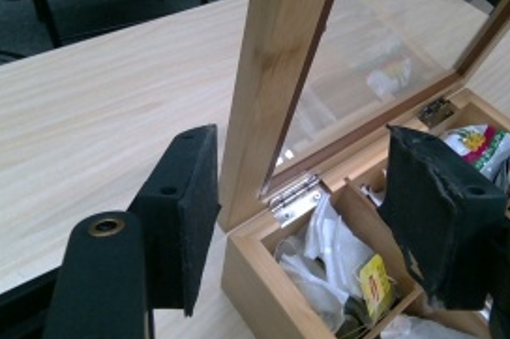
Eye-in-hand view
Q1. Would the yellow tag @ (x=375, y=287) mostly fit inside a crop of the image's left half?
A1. no

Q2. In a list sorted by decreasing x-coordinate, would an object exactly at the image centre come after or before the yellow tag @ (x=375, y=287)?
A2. after

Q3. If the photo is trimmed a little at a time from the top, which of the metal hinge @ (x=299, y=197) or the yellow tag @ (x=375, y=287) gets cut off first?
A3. the metal hinge

